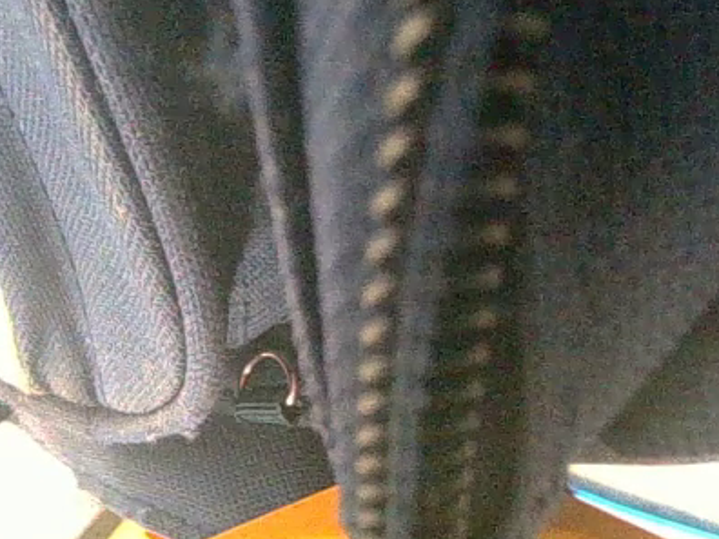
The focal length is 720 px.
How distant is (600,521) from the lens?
0.07 meters

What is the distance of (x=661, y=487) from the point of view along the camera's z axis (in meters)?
0.19

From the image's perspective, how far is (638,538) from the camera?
0.07 m

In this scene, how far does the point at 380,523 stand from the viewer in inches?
2.24

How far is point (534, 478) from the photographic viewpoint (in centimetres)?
6.2

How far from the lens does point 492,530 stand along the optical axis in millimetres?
63

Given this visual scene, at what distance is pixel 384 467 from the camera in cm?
5.6

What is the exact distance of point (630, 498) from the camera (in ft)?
0.65
